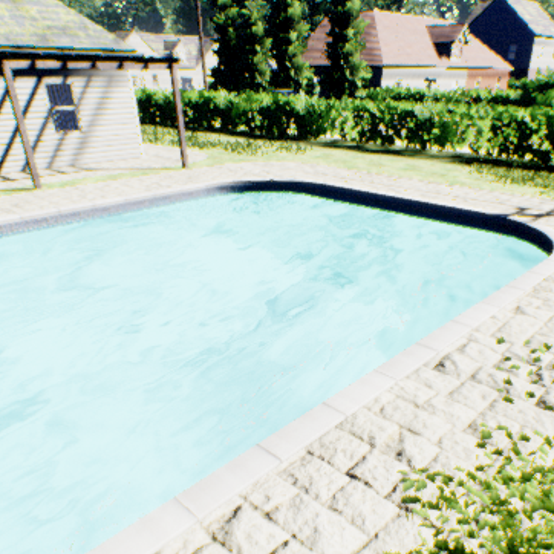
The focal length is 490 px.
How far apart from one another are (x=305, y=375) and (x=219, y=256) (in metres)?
6.72

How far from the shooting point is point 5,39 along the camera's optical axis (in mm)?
16500

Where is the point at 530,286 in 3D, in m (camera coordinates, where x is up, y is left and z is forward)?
(-0.16, -3.84, 7.16)

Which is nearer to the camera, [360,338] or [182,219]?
[360,338]

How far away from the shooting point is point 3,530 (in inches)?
250

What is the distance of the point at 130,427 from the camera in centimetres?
852

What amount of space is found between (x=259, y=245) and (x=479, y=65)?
1962 inches

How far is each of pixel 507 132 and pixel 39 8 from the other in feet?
53.8

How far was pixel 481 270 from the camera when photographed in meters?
11.8

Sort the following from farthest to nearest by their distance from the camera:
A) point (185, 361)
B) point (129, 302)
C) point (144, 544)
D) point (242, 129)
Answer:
point (242, 129)
point (129, 302)
point (185, 361)
point (144, 544)

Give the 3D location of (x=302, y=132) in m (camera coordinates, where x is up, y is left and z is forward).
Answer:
(6.73, -1.34, 25.00)

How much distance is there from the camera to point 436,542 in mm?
2989

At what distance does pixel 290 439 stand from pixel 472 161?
55.4 feet

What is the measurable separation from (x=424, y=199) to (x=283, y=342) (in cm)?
513

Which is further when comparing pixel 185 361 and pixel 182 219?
pixel 182 219

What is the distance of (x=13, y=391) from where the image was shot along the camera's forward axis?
9.71m

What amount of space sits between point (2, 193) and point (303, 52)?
39842mm

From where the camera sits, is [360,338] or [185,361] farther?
[360,338]

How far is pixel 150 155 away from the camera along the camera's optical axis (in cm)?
2089

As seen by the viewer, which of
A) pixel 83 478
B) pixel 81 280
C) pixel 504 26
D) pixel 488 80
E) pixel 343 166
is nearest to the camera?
pixel 83 478

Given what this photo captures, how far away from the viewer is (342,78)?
44.6 meters

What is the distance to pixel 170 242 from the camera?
14637 millimetres

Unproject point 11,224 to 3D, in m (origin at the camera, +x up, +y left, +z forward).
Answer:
(1.05, 5.80, 11.77)
